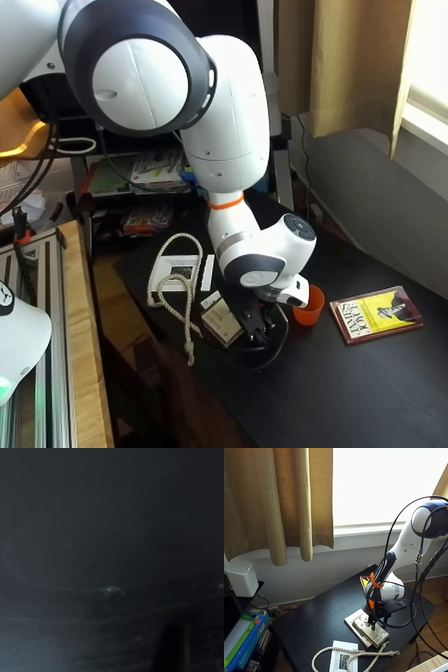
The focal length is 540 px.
The camera sees the spot at pixel column 63, row 608 at a depth of 17.2 centimeters.
The spot at pixel column 26, row 592 has a depth from the camera of 17.3 centimeters.
The depth at the spot at pixel column 47, row 468 is 17.6 centimeters.
The estimated distance from the spot at pixel column 182, row 585 to the spot at pixel column 195, row 632 is 1.6 centimeters.
The distance from the camera to the spot at pixel column 75, row 513 is 17.4 centimeters.
The z-distance from the camera to the spot at pixel column 182, row 585 is 17.1 centimeters.
In camera coordinates, the spot at pixel column 195, row 632 has a depth of 17.0 centimeters.
The picture puts the spot at pixel column 88, row 477 at a depth of 17.5 centimeters.
